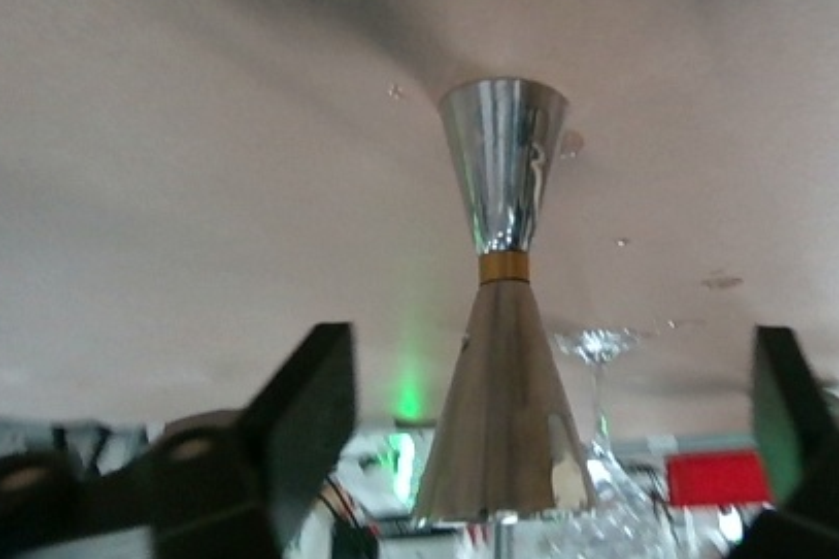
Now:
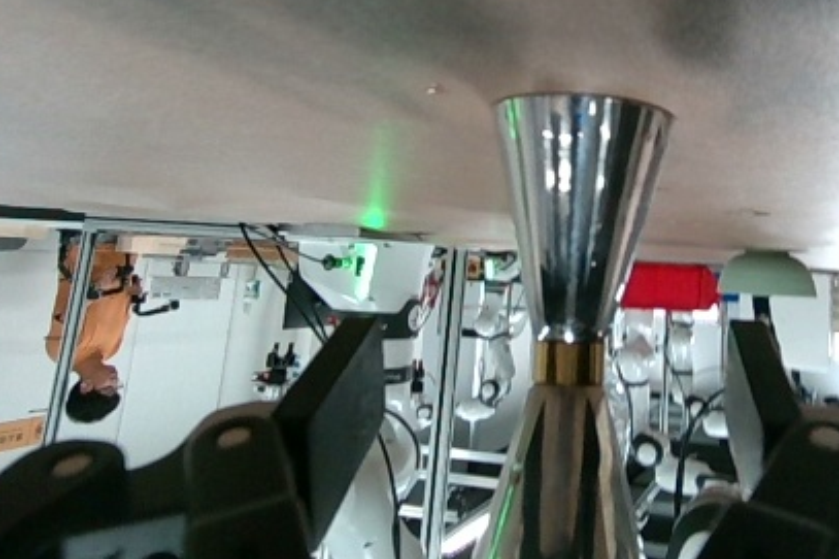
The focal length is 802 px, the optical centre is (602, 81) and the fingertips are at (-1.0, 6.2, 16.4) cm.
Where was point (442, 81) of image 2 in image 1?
[396, 81]
